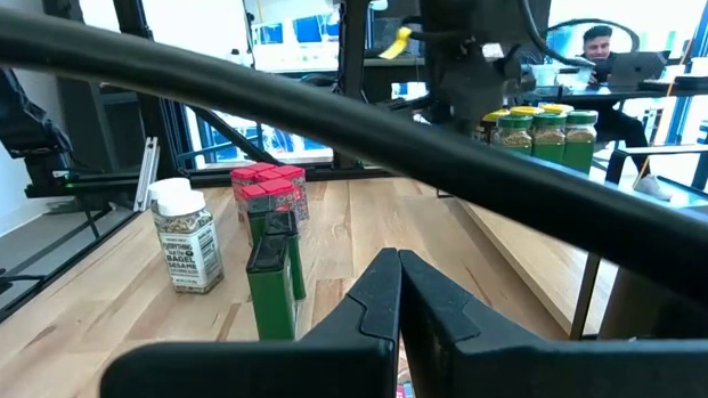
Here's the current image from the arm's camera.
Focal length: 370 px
> Distance of the spot at (53, 178) from the lens?
768 mm
> What is the depth value of the spot at (688, 45)?
2353 mm
> Which is the more distant of the spot at (519, 149) and the spot at (689, 22)?
the spot at (689, 22)
> Which has the larger depth value, the spot at (76, 112) or the spot at (262, 161)?
the spot at (76, 112)
> At what distance from the camera does the spot at (517, 119) appear?
498 mm
> How far is the spot at (688, 45) away from the spot at (519, 149)?
2839 mm
